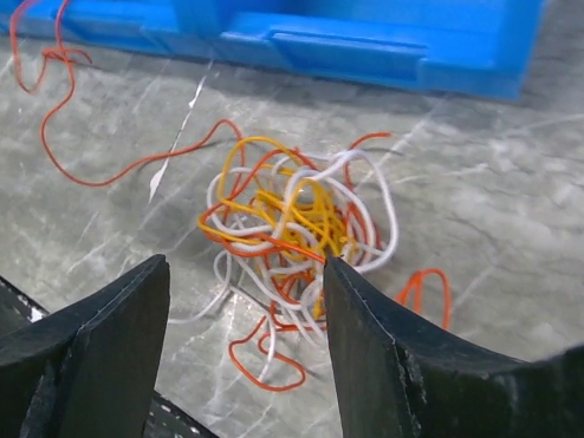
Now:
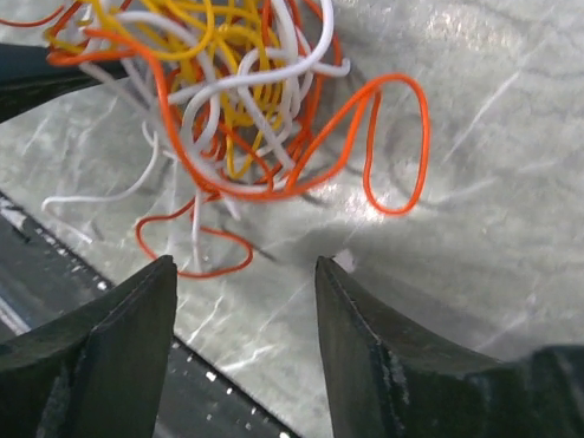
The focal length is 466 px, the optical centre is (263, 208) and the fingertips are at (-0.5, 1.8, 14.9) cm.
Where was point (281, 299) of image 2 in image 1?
[324, 408]
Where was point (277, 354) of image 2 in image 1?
out of view
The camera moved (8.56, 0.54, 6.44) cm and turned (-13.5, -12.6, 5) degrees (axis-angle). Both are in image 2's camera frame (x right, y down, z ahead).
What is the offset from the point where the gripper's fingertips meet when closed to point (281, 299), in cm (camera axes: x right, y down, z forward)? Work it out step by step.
Match in image 1: (324, 408)
Lens distortion: small
Corrected for the turn = (324, 408) rotated by (13.5, 12.6, -5) degrees = (438, 285)
Parallax in x = 438 - 281 = 157 px
Pixels from centre = 438 - 263 = 175 px
Depth = (focal length · move right - pixels from centre · move ahead) / parallax = (466 · 8.56 - 175 · 6.44) / 157 = (3988.96 - 1127) / 157 = 2861.96 / 157 = 18.2 cm
Right of the camera = (x - centre x) · depth / focal length = (281 - 263) · 18.2 / 466 = 0.7 cm
Down from the camera = (y - centre y) · depth / focal length = (299 - 208) · 18.2 / 466 = 3.6 cm
Offset = (right, down, depth) - fingertips = (0.7, 3.6, 18.2) - (-0.5, 1.8, 14.9) = (1.2, 1.8, 3.3) cm
Is that point where the fingertips would close? no
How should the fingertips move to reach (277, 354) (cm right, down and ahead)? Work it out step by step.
Match in image 1: out of view, so can't triangulate
Depth by eye ≈ 18.5 cm
Right of the camera = (x - centre x) · depth / focal length = (277 - 263) · 18.5 / 466 = 0.6 cm
Down from the camera = (y - centre y) · depth / focal length = (354 - 208) · 18.5 / 466 = 5.8 cm
Offset = (right, down, depth) - fingertips = (0.6, 5.8, 18.5) - (-0.5, 1.8, 14.9) = (1.1, 4.0, 3.6) cm
Is that point where the fingertips would close? no
